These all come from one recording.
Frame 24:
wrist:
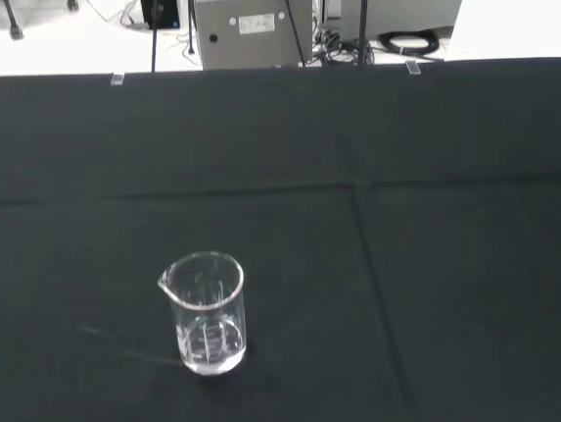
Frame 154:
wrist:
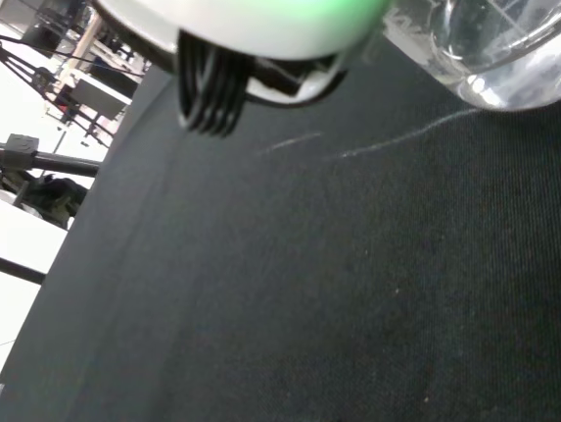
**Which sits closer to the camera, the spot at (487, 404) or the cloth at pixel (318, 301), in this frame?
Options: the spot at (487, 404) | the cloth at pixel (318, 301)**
the spot at (487, 404)

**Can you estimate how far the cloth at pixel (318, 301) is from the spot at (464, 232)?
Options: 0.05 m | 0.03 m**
0.05 m

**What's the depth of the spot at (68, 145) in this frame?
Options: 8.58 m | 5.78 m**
5.78 m

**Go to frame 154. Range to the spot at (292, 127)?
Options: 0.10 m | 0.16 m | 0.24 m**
0.24 m

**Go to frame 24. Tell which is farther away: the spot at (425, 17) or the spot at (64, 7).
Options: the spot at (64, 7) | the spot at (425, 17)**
the spot at (64, 7)

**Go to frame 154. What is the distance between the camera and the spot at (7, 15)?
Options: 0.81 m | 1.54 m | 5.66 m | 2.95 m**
5.66 m

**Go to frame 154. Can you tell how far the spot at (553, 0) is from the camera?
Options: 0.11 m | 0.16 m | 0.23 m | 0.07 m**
0.11 m

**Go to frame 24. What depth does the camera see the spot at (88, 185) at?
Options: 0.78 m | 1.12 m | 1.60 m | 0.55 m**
0.78 m

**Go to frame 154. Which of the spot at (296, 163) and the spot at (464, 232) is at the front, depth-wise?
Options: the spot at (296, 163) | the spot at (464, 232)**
the spot at (464, 232)

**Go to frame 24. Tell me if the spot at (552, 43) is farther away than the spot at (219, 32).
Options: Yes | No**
No

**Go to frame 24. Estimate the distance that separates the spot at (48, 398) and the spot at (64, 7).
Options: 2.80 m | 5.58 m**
2.80 m

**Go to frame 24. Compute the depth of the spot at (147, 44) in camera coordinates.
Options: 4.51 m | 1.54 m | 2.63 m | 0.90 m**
2.63 m

